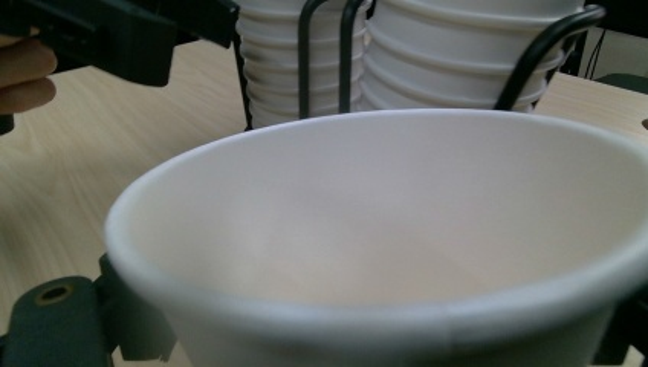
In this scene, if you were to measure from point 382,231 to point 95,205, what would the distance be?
219mm

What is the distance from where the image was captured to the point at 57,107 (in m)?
0.335

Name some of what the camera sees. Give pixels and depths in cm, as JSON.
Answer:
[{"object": "cup", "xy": [382, 230], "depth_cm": 9.4}]

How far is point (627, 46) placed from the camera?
114.0cm

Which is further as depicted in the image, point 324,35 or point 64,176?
point 64,176

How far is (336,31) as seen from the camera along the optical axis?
0.613 ft

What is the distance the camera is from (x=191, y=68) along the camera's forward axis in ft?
1.362

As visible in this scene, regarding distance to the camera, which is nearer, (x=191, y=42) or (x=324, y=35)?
(x=324, y=35)

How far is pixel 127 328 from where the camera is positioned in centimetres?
6.7

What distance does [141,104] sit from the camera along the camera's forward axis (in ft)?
1.113

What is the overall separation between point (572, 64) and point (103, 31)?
46.69 inches

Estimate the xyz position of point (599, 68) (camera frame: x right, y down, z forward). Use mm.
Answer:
(1017, -423, 1214)

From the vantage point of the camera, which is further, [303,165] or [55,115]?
[55,115]

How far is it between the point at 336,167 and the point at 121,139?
270 mm

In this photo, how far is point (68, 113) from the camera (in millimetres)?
324

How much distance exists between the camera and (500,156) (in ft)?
0.265

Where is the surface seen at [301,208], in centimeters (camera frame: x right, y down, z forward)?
(-0.6, 0.7, 9.4)

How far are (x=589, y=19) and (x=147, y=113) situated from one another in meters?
0.338
